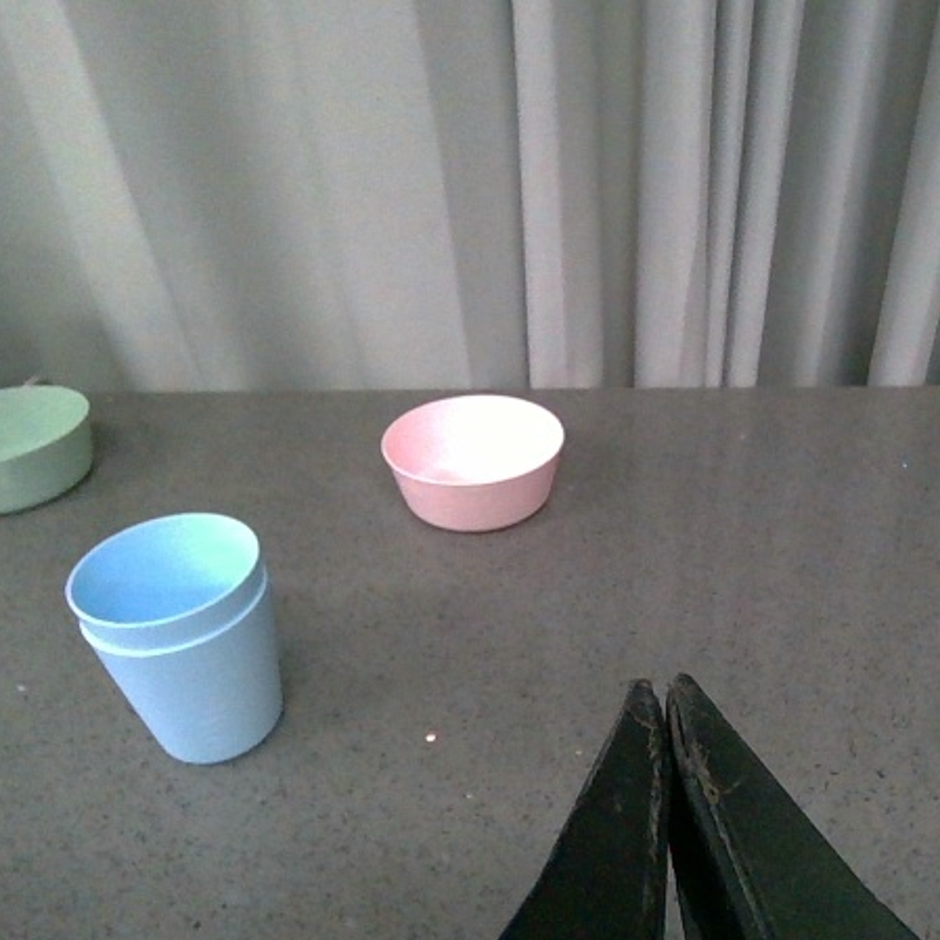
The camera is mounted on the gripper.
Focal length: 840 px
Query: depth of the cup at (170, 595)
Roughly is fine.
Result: 39 centimeters
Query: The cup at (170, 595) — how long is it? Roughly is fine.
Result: 11 centimeters
